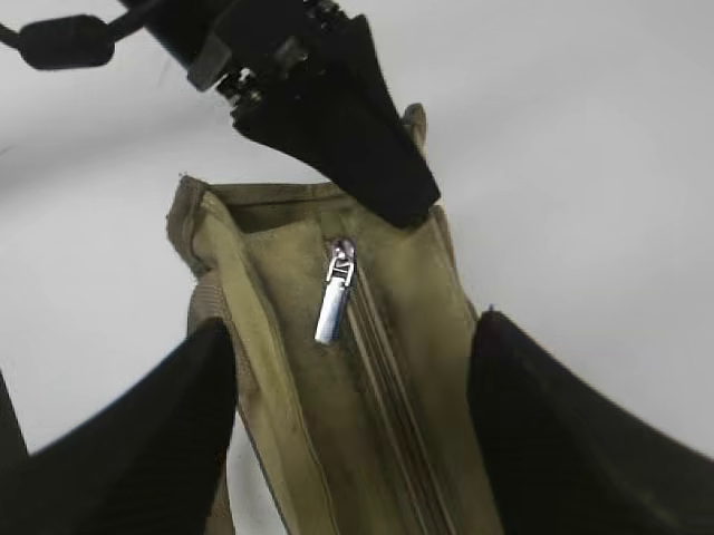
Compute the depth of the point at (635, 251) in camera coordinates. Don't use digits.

four hundred twenty-four millimetres

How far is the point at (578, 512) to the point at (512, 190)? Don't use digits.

three hundred ninety-one millimetres

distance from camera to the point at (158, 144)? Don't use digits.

four hundred fifty-five millimetres

